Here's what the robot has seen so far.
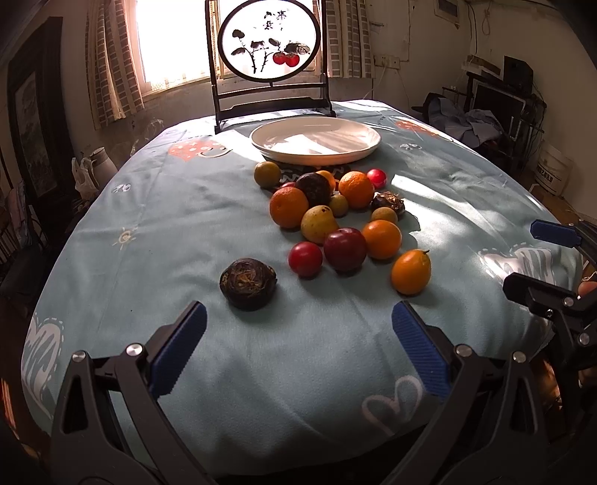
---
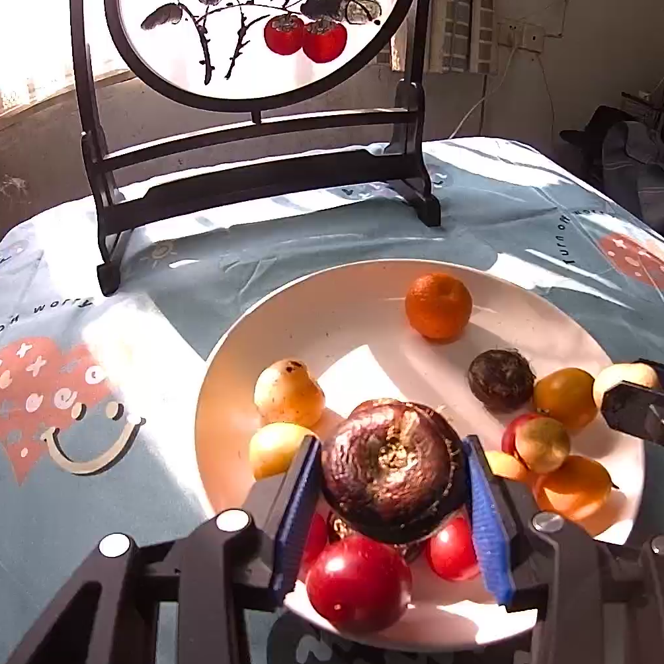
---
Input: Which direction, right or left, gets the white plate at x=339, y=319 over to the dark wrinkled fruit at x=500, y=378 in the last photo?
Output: right
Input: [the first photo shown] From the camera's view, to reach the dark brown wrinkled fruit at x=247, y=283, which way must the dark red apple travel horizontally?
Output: left
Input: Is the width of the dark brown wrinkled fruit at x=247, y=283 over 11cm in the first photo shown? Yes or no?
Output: No
